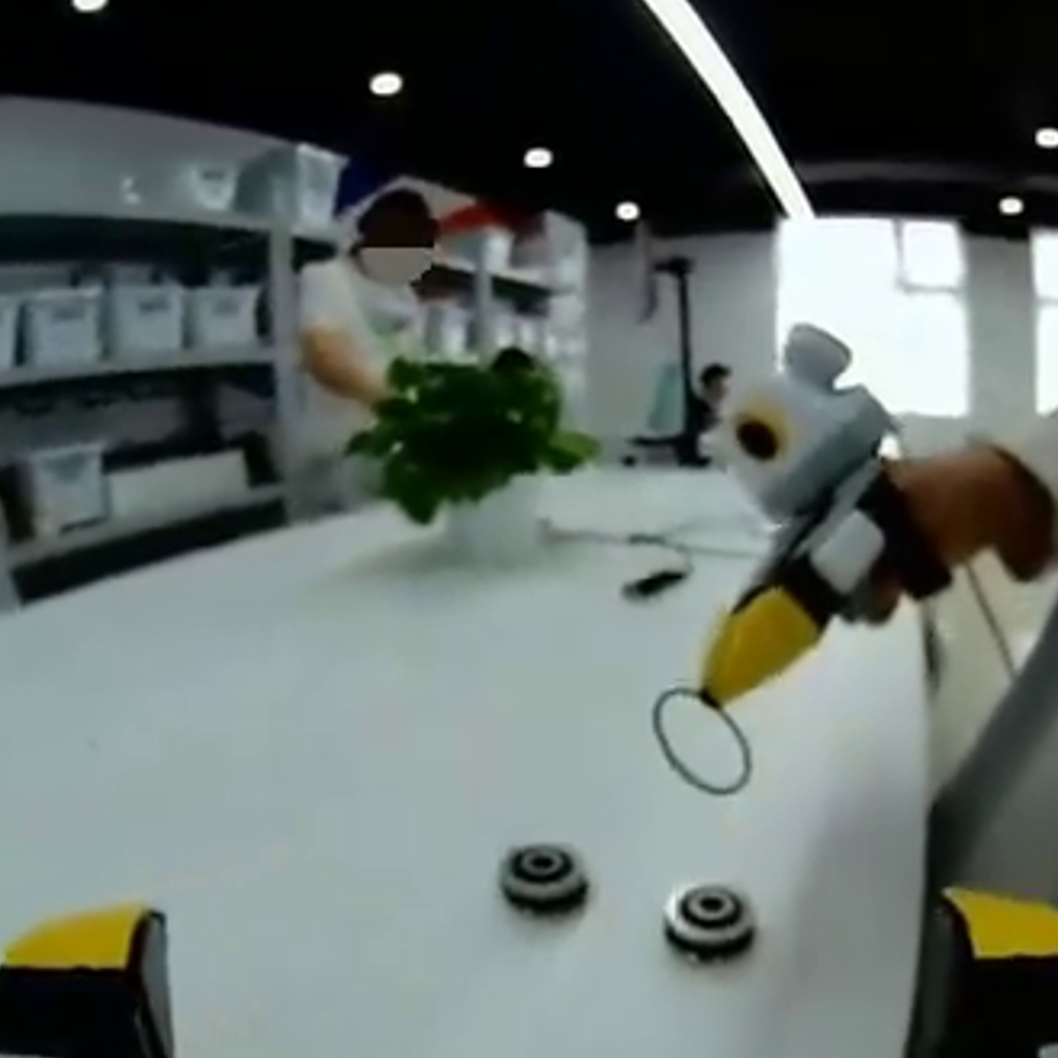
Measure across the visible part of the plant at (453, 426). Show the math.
Physical span ≈ 27.8 cm
Opposite edges: (372, 456), (556, 389)
Span in pixels = √((556 − 372)² + (456 − 389)²) = 196 px
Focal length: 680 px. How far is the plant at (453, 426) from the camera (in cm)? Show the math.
Depth = focal length × physical span ÷ span in pixels = 680 × 27.8 ÷ 196 = 96.4 cm
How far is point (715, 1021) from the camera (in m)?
0.236
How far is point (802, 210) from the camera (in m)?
4.289
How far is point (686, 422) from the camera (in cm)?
225.0
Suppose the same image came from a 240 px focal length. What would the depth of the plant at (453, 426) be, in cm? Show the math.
Depth = focal length × physical span ÷ span in pixels = 240 × 27.8 ÷ 196 = 34.0 cm
